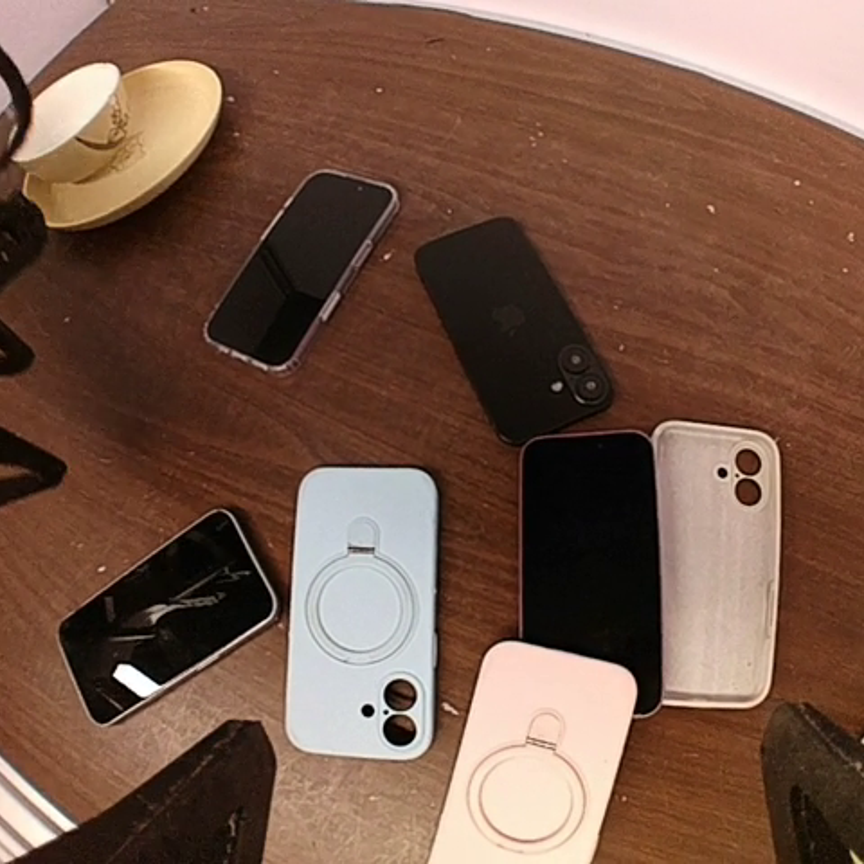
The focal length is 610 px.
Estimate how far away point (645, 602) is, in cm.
28.5
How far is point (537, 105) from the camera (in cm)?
43.2
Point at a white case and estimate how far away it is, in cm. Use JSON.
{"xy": [719, 540], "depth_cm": 30.9}
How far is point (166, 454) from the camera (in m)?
0.332
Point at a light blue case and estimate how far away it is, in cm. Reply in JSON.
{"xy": [362, 607], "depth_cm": 29.1}
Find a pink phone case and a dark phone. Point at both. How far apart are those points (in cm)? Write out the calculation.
Pink phone case: pixel (551, 711), depth ≈ 26.3 cm
Dark phone: pixel (535, 369), depth ≈ 34.2 cm
Gap across the image ≈ 16.4 cm
Depth gap = 34.2 − 26.3 = 7.9 cm
Straight-line distance = √(gap across the image² + depth gap²) = √(16.4² + 7.9²) = 18.2 cm
